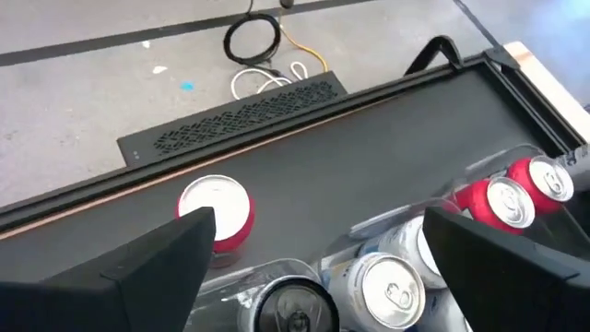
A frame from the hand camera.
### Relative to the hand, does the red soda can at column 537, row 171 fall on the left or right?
Right.

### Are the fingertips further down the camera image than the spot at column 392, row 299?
No.

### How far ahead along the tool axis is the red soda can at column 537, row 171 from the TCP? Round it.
0.21 metres.

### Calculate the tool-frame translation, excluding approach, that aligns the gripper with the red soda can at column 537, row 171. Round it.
Right: 0.26 metres, then down: 0.06 metres.

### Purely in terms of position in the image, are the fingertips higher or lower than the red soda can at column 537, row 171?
Lower.

